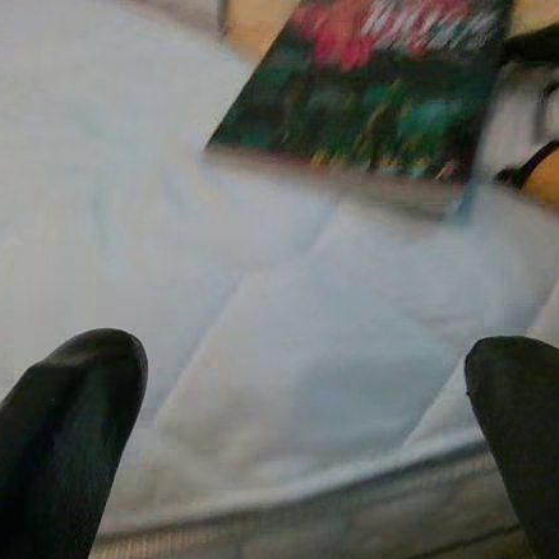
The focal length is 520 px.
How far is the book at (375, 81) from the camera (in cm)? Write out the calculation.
Actual size ≈ 13.3 cm
Endpoints: (267, 53), (486, 110)
Size in the image = √((486 - 267)² + (110 - 53)²) = 226 px
Distance from the camera = focal length · actual size / size in the image = 520 · 13.3 / 226 = 30.6 cm
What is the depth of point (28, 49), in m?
0.358
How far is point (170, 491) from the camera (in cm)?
22.2
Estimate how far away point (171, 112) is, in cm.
30.3
